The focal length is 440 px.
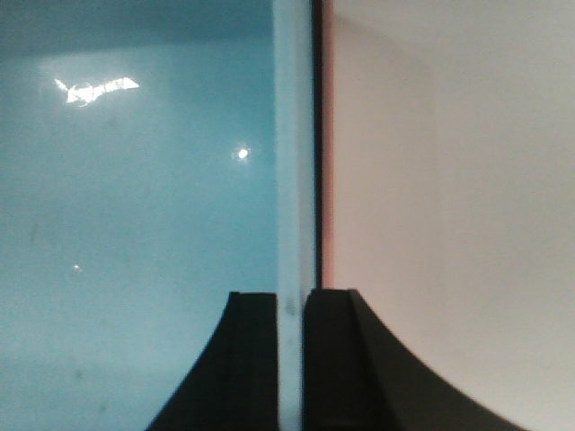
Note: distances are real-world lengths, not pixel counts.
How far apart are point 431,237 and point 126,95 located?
0.584ft

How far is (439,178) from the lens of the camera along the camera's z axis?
0.246 metres

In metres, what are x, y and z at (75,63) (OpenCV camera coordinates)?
(-0.107, -0.071, 0.228)

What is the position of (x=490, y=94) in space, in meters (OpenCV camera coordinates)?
(0.110, -0.058, 0.241)

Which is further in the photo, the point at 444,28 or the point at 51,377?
the point at 444,28

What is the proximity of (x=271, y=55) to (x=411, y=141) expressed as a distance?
0.297 feet

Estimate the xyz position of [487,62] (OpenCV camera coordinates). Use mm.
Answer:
(109, -76, 241)

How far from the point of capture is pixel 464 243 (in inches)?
9.56

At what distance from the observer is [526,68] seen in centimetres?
23.8

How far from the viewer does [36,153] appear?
0.763 ft

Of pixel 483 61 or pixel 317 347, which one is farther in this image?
pixel 483 61

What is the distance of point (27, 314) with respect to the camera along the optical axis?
0.227 meters

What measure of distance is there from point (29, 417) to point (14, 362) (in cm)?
2.8

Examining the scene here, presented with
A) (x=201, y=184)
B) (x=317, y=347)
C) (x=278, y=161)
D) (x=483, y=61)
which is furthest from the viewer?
(x=483, y=61)

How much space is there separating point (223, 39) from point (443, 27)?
0.122 m

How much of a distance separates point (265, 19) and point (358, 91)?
6.5 centimetres

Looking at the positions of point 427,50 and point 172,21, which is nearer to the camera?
point 172,21

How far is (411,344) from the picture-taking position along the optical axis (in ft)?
0.811

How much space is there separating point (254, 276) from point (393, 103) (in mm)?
124

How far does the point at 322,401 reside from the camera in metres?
0.077

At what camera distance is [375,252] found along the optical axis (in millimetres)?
252

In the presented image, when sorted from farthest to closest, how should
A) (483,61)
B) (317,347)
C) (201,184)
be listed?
(483,61) > (201,184) > (317,347)

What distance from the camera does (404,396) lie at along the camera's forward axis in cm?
6.9
